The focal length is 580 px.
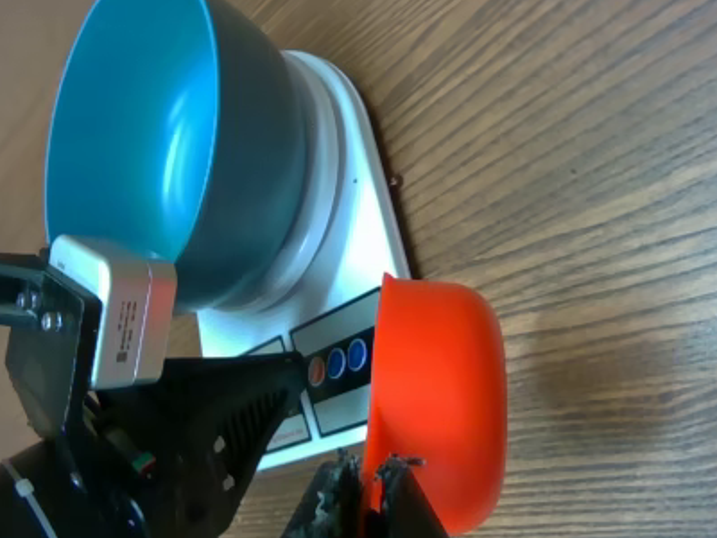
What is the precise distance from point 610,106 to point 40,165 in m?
0.60

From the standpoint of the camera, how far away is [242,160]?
226 millimetres

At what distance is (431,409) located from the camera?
0.372ft

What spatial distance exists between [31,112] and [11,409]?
1.069 feet

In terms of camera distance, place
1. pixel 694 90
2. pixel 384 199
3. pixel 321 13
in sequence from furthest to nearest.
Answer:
pixel 321 13, pixel 384 199, pixel 694 90

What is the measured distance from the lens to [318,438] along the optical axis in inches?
11.35

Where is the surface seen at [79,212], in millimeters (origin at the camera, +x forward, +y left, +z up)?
(328, 154, 31)

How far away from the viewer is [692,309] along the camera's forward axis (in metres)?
0.19

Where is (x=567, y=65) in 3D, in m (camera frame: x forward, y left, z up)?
(0.234, -0.085, 0.083)

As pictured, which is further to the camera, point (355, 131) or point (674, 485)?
point (355, 131)

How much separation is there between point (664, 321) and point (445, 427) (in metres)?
0.13

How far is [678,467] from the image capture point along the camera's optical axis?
19.3 centimetres

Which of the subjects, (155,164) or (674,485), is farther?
(155,164)

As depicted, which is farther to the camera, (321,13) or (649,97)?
(321,13)

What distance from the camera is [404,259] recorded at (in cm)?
26.6

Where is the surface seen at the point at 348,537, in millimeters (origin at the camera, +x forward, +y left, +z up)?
(70, 1, -33)

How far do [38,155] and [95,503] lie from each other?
55.2 cm

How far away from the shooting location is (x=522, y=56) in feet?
0.81

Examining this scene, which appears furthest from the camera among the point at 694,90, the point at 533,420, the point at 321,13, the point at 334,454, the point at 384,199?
the point at 321,13

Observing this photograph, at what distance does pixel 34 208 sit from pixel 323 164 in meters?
0.48

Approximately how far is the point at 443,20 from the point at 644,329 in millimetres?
171

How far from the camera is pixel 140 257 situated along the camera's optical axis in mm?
180

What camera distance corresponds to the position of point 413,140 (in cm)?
28.5
